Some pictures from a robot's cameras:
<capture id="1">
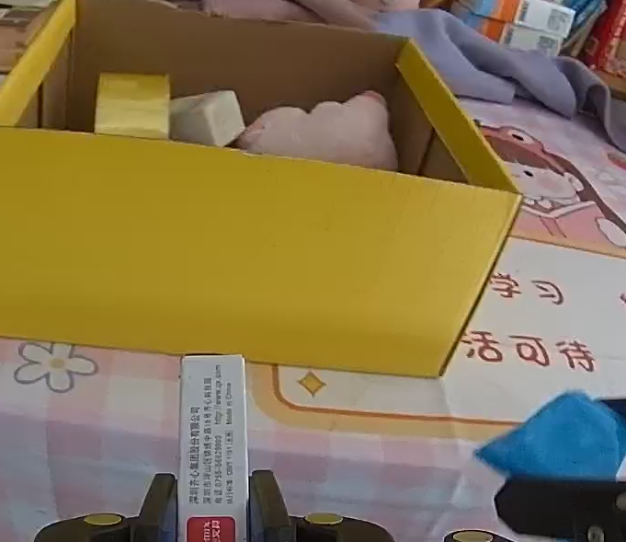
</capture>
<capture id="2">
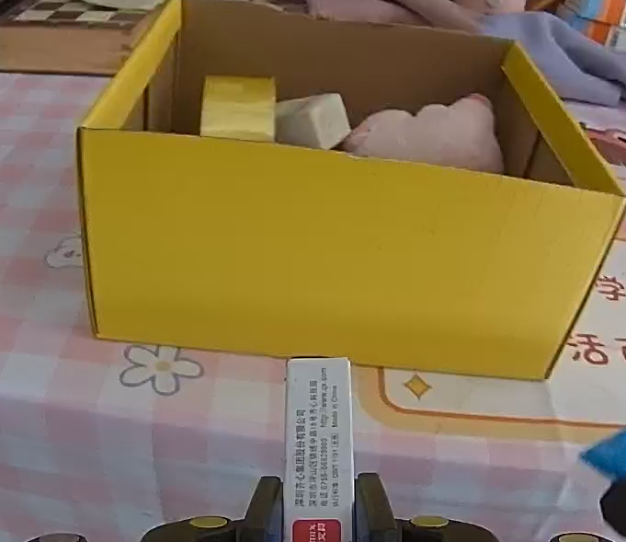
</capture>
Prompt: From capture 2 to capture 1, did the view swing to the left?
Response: no

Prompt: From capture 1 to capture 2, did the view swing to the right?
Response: no

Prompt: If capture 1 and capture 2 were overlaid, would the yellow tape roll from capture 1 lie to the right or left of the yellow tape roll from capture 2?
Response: left

